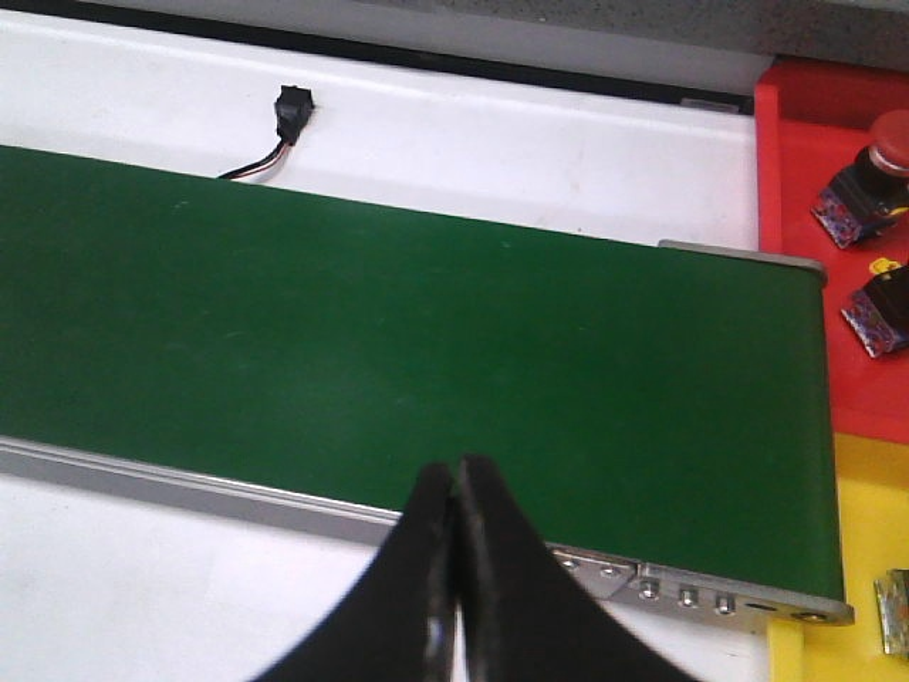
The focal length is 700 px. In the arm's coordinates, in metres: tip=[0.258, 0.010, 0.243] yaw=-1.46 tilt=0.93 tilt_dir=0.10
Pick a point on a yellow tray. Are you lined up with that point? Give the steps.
Yellow tray: at (872, 468)
Where the gripper would land, going straight down: (464, 656)
Error right in the image ≈ 0.199 m
Error up in the image ≈ 0.087 m
Image right, in the arm's axes = (cos(yaw), sin(yaw)) = (cos(-1.46), sin(-1.46)) = (0.111, -0.994)
Image up, in the arm's axes = (-sin(yaw), cos(yaw)) = (0.994, 0.111)
Move = error right × image right + error up × image up = 0.199 × (0.111, -0.994) + 0.087 × (0.994, 0.111) = (0.109, -0.188) m
Goal = tip + move = (0.258, 0.010) + (0.109, -0.188) = (0.367, -0.178) m
Distance to move = √(0.109² + (-0.188)²) = 0.217 m
Lined up (within 0.02 m)? 0.217 ≥ 0.02, so no
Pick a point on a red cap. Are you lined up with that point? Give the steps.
Red cap: at (891, 127)
Where the gripper would land, going straight down: (464, 656)
Error right in the image ≈ 0.224 m
Error up in the image ≈ 0.241 m
Image right, in the arm's axes = (cos(yaw), sin(yaw)) = (cos(-1.46), sin(-1.46)) = (0.111, -0.994)
Image up, in the arm's axes = (-sin(yaw), cos(yaw)) = (0.994, 0.111)
Move = error right × image right + error up × image up = 0.224 × (0.111, -0.994) + 0.241 × (0.994, 0.111) = (0.264, -0.196) m
Goal = tip + move = (0.258, 0.010) + (0.264, -0.196) = (0.522, -0.186) m
Distance to move = √(0.264² + (-0.196)²) = 0.329 m
Lined up (within 0.02 m)? 0.329 ≥ 0.02, so no
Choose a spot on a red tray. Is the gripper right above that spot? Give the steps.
Red tray: at (815, 107)
Where the gripper would land, going straight down: (464, 656)
Error right in the image ≈ 0.233 m
Error up in the image ≈ 0.321 m
Image right, in the arm's axes = (cos(yaw), sin(yaw)) = (cos(-1.46), sin(-1.46)) = (0.111, -0.994)
Image up, in the arm's axes = (-sin(yaw), cos(yaw)) = (0.994, 0.111)
Move = error right × image right + error up × image up = 0.233 × (0.111, -0.994) + 0.321 × (0.994, 0.111) = (0.345, -0.196) m
Goal = tip + move = (0.258, 0.010) + (0.345, -0.196) = (0.603, -0.186) m
Distance to move = √(0.345² + (-0.196)²) = 0.397 m
Lined up (within 0.02 m)? 0.397 ≥ 0.02, so no
